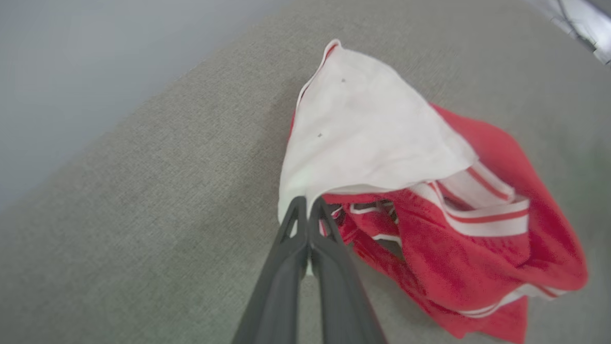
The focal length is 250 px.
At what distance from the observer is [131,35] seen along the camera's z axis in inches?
12.37

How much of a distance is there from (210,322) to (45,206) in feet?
0.467

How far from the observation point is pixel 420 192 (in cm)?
14.4

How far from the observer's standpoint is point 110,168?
190mm

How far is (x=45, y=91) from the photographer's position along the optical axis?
27.7 cm

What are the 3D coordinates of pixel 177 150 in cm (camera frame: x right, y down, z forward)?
(-10.1, -1.7, 20.3)

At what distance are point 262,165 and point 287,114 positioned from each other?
0.188 ft

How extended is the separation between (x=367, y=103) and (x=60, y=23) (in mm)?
315

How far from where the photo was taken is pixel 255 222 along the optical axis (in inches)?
7.23

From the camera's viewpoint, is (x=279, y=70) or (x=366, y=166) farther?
(x=279, y=70)

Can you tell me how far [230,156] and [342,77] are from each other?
0.105 meters

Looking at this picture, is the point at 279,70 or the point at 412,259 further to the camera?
the point at 279,70

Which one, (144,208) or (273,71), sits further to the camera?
(273,71)

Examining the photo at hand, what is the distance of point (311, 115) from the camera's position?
16.6 centimetres

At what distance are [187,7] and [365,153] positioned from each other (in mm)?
355

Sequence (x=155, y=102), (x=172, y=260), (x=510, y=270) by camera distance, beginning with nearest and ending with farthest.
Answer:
(x=510, y=270) < (x=172, y=260) < (x=155, y=102)

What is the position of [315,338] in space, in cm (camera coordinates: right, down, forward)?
(0.6, 10.8, 15.9)

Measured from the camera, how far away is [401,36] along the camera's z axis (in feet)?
1.043

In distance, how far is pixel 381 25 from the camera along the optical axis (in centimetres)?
32.5

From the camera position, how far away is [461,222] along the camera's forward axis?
5.81 inches

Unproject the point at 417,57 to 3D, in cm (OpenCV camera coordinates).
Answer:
(13.5, -13.8, 30.3)

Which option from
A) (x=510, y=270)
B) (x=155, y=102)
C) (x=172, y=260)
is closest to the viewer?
(x=510, y=270)

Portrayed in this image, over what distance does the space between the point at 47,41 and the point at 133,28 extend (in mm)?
90
